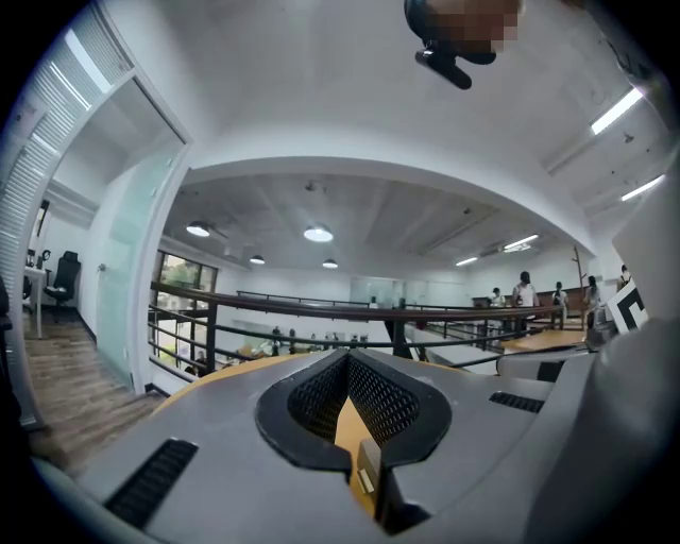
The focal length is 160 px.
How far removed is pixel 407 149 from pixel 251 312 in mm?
7198

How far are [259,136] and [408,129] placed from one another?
4.879 ft

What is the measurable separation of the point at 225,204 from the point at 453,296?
8.371 metres

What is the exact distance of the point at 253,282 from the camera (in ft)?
19.380

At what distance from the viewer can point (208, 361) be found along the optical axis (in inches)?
33.84

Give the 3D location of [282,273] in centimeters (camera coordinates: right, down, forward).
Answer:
(-244.1, 10.0, 604.2)

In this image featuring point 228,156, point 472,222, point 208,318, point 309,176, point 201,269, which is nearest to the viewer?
point 208,318

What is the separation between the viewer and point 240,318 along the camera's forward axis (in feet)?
19.449

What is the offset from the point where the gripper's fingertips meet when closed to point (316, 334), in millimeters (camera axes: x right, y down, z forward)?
(-1115, 2416, 5861)

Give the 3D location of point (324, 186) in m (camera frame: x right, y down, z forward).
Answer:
(-0.417, -1.778, 3.124)

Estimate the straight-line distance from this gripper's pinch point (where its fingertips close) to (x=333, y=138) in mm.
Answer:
1618

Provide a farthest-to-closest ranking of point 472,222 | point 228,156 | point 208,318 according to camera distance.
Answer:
point 472,222, point 228,156, point 208,318

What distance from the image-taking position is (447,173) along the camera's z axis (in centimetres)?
112.9

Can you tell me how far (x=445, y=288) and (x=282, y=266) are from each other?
6.603m

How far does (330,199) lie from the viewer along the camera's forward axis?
11.586 ft

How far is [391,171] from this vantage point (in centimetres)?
120.4

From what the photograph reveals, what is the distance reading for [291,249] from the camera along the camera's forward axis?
5944mm

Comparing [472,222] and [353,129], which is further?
[472,222]

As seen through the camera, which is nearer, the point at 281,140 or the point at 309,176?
the point at 281,140

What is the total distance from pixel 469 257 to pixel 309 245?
20.518ft

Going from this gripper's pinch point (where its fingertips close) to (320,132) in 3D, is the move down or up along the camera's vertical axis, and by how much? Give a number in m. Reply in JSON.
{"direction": "up", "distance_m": 1.330}

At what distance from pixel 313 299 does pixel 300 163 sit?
204.60 inches

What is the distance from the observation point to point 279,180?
9.429 ft

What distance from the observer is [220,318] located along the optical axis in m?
5.618

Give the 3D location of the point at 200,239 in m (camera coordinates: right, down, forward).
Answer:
(-4.117, -0.901, 3.633)

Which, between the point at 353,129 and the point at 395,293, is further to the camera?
the point at 395,293

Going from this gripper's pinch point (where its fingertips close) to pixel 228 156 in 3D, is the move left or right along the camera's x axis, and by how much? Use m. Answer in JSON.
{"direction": "left", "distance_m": 1.075}
